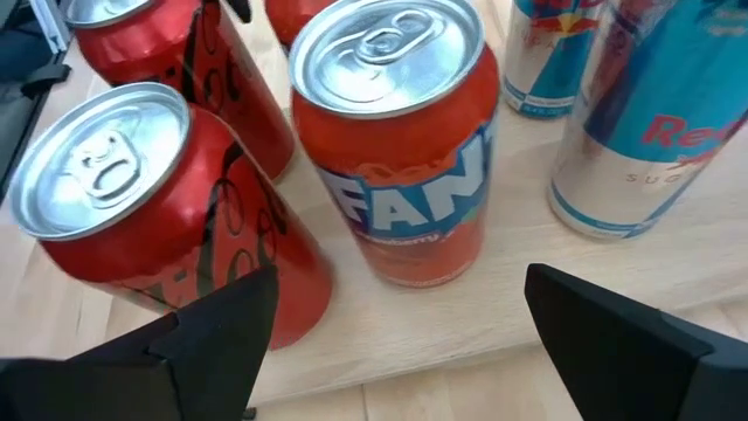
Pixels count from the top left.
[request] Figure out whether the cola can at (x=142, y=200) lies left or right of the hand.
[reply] Left
